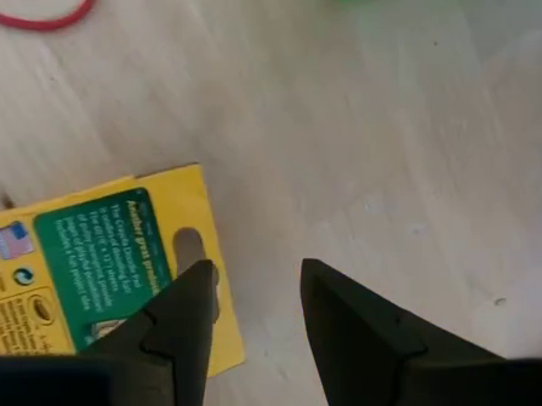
L/R of the yellow-and-green packet located at (35, 286) w.r.t. gripper: Left
